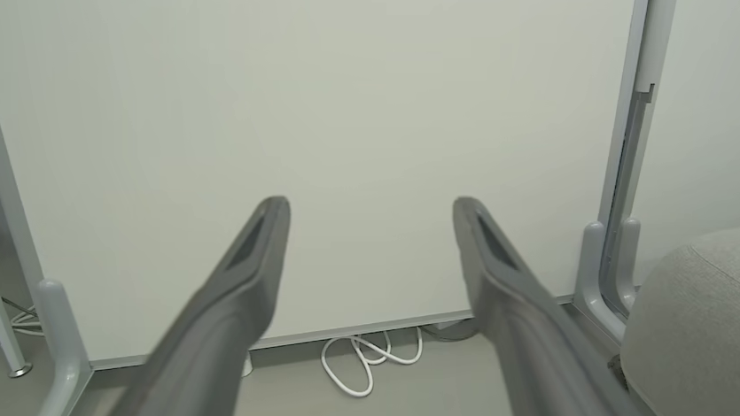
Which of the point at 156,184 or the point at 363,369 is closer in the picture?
the point at 156,184

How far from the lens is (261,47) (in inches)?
23.97

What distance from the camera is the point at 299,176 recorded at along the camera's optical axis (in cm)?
69.5

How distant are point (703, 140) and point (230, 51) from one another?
0.859m

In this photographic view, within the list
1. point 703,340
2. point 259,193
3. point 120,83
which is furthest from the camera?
point 259,193

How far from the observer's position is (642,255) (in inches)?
34.71

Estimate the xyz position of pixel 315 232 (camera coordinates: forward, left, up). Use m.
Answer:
(0.740, 0.090, -0.040)

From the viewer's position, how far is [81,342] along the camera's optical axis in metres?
0.755

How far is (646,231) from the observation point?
0.857 meters

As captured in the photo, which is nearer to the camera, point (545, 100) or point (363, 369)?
point (545, 100)

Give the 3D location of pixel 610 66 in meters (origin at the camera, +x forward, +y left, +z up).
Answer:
(0.700, -0.408, 0.240)

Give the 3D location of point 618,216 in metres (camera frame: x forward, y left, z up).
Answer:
(0.835, -0.491, -0.017)

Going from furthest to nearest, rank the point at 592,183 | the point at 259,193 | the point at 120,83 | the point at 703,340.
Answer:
the point at 592,183
the point at 259,193
the point at 120,83
the point at 703,340

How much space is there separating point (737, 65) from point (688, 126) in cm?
13.6

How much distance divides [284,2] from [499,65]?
341 mm

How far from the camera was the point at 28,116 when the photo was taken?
1.970 ft

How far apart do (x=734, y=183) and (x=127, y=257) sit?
1.148m

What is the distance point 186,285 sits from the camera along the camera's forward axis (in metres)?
0.741

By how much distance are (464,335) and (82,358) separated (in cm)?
69.9

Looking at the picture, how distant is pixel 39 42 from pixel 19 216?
0.266m

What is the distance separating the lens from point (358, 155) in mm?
696

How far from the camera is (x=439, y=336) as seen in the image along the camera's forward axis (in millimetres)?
904

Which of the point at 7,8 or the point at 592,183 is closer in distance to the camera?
the point at 7,8
